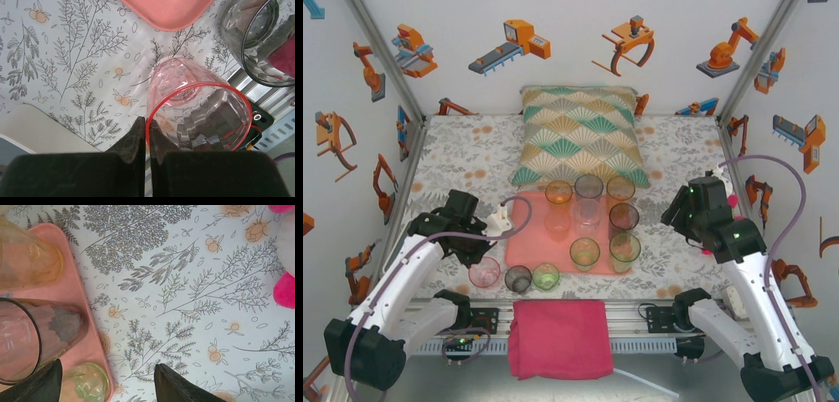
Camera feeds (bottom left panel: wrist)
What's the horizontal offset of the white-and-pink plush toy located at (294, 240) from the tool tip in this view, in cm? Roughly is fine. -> 17 to the right
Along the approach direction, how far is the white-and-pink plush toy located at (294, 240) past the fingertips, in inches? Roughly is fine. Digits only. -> 5
